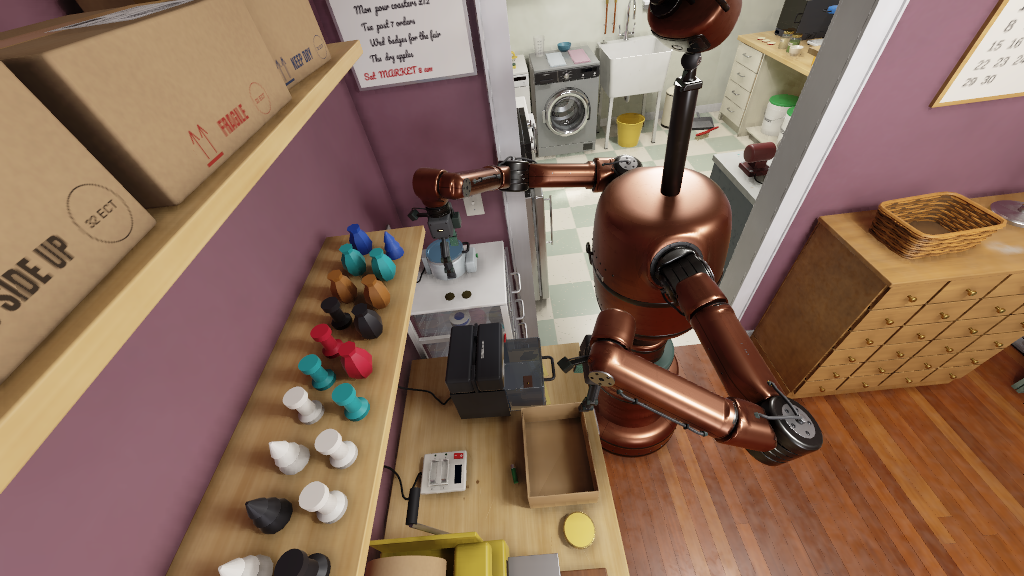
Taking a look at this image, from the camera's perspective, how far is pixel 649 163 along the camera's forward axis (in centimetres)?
366.6

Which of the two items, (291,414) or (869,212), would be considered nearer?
(291,414)

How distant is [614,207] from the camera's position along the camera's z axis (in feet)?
3.378

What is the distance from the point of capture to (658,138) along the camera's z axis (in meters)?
3.998

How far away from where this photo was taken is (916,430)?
5.752 feet

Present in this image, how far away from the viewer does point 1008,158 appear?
4.635ft

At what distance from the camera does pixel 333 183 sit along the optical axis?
0.965 metres

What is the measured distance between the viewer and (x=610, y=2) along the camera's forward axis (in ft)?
11.539

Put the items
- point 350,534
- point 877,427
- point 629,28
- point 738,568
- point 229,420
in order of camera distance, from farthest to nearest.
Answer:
point 629,28 → point 877,427 → point 738,568 → point 229,420 → point 350,534

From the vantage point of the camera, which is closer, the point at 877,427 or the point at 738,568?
the point at 738,568

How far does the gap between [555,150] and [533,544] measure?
367.3 cm

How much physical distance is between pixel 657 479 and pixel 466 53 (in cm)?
188.3

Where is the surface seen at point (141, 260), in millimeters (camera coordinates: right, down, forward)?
(-232, -17, 232)

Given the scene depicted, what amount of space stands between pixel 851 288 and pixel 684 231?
1.044 m

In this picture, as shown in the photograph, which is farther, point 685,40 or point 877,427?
point 877,427

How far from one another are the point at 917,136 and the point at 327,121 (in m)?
1.970

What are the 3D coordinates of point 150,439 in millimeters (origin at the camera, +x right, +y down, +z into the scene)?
(-434, 182, 445)

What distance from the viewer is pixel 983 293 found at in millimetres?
1347

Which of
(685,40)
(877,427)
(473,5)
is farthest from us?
(877,427)

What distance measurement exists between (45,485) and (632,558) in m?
1.780

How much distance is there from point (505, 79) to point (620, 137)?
3163 mm

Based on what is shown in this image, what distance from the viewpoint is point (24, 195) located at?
0.623ft

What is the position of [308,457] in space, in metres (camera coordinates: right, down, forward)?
(-0.286, 0.238, 0.522)
